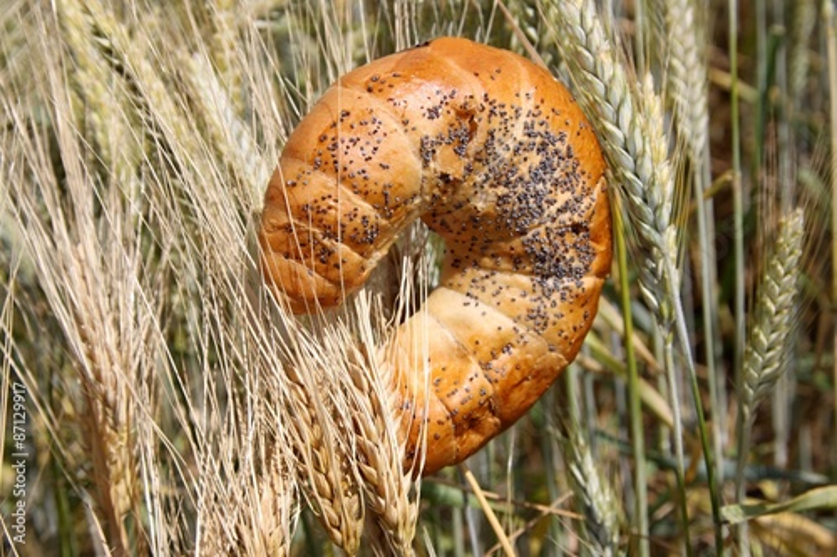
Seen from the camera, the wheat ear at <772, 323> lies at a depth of 53.3cm.
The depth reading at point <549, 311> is 50.1cm.
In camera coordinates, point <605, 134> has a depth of 50.5cm.
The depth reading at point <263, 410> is 49.8cm.
